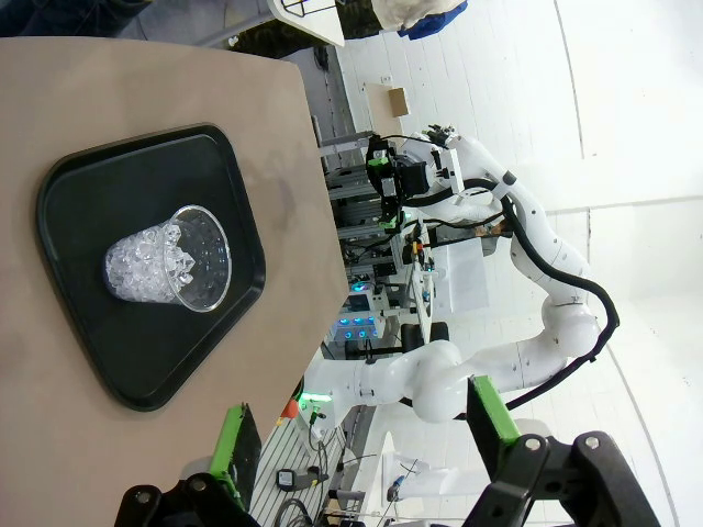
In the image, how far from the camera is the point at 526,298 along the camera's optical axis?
4.502 meters

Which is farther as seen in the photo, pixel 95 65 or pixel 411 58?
pixel 411 58

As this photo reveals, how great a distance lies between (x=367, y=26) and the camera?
1903 millimetres

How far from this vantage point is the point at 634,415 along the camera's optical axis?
8.511 ft

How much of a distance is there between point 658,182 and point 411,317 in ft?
10.646

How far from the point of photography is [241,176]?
1.832 feet

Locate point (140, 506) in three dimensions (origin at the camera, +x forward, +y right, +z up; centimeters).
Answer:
(9.1, -6.5, -6.5)

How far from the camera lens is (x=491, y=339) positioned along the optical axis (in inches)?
172.34

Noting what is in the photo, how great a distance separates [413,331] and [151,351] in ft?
11.103

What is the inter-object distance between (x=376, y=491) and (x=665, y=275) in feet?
15.185

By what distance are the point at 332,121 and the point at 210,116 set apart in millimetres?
3709

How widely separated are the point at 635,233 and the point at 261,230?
15.223 ft

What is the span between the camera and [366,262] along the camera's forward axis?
2.892 meters

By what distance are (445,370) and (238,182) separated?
0.581 metres

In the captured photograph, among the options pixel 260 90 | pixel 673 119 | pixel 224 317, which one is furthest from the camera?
pixel 673 119

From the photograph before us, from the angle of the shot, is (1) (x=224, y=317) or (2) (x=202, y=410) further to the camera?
(1) (x=224, y=317)

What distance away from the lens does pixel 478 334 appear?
14.835 feet

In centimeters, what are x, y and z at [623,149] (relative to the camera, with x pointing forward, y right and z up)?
(346.8, 284.7, 147.8)

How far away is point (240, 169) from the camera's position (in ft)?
1.822

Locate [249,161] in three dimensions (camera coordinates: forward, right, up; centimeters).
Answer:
(61.4, -18.3, 20.4)

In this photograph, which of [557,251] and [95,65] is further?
[557,251]

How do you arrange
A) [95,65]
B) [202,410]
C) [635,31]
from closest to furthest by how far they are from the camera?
[95,65]
[202,410]
[635,31]

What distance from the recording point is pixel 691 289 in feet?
12.424
